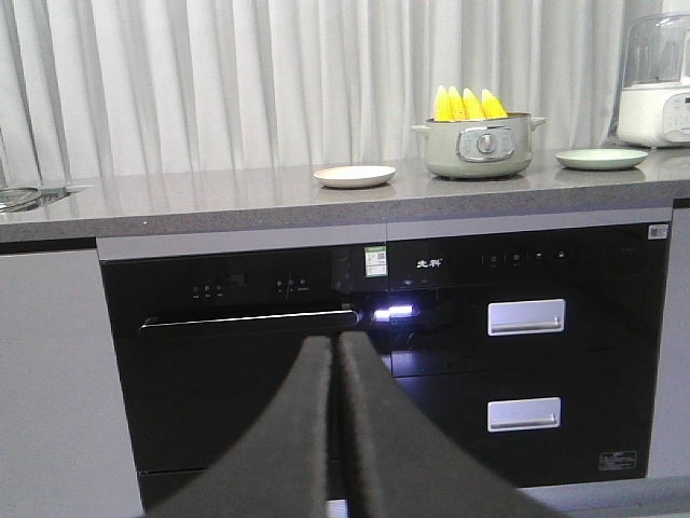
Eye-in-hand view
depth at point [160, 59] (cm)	159
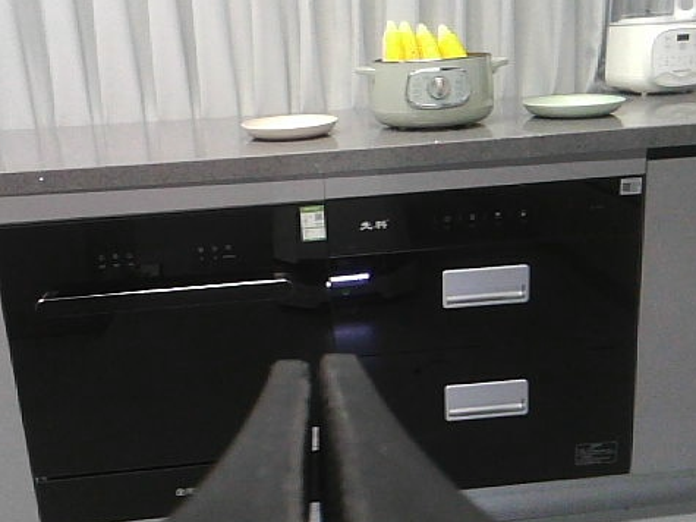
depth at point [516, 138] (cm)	132
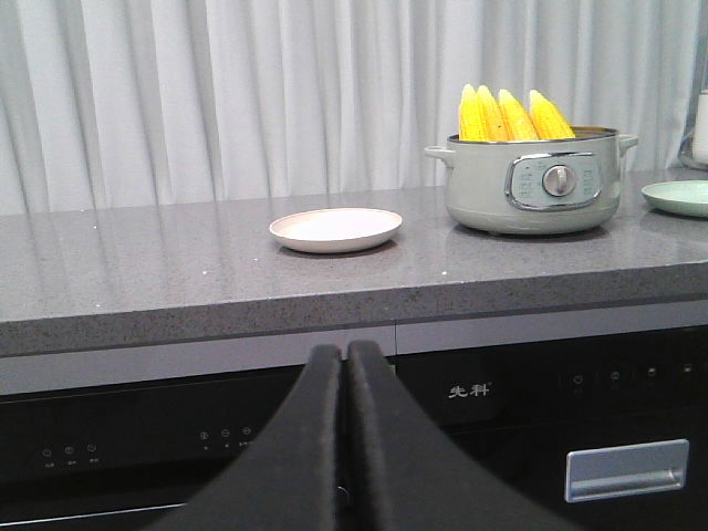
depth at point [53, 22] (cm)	110
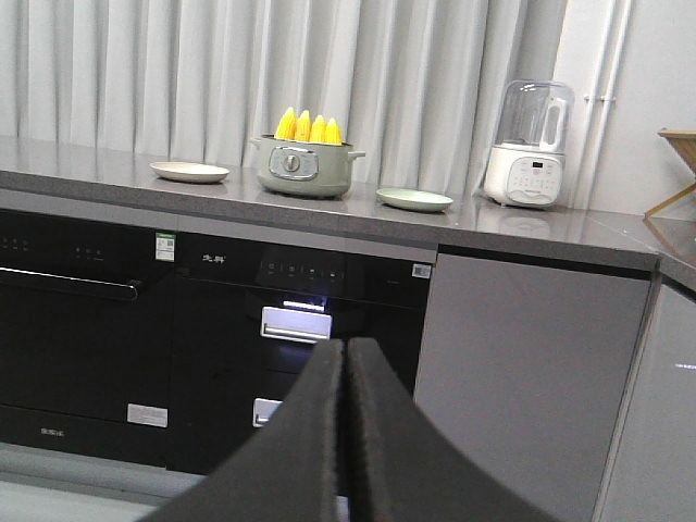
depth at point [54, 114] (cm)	186
